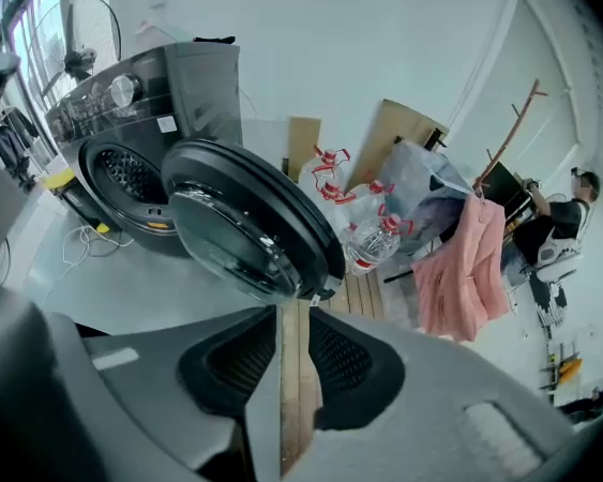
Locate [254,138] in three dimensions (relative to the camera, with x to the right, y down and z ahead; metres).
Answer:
(-0.259, -0.567, 0.780)

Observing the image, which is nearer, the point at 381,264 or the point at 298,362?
the point at 298,362

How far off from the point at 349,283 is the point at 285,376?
2.143 ft

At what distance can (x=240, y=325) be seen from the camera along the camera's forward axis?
79 mm

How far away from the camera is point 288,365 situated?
2.232 ft

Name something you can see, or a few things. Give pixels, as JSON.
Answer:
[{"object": "door", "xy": [251, 223]}]

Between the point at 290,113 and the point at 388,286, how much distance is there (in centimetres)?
140.4

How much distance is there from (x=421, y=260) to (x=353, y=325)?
1.104m

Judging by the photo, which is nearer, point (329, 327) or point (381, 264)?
point (329, 327)

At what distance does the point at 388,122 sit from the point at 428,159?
388 mm

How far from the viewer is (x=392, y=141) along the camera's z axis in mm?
935

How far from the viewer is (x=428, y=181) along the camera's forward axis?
69.7cm

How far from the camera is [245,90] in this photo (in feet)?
2.213

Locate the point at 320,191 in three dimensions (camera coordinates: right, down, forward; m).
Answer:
(0.078, -0.199, 0.629)

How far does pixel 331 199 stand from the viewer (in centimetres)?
61.1

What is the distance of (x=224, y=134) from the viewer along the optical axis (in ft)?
1.625

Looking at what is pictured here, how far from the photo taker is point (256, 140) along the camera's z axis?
0.792m

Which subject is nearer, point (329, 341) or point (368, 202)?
point (329, 341)
